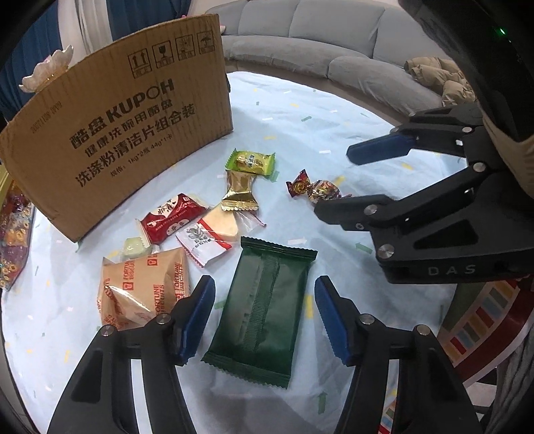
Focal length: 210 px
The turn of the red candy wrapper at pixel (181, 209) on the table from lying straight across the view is 34°.
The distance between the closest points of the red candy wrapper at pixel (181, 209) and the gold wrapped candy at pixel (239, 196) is 1.2 centimeters.
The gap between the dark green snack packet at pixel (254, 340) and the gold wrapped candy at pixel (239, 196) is 2.6 centimeters.
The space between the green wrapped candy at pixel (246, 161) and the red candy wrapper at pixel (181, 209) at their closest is 4.5 centimeters.
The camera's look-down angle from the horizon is 55°.
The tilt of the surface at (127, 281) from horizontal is 30°.
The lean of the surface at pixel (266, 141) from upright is 90°.
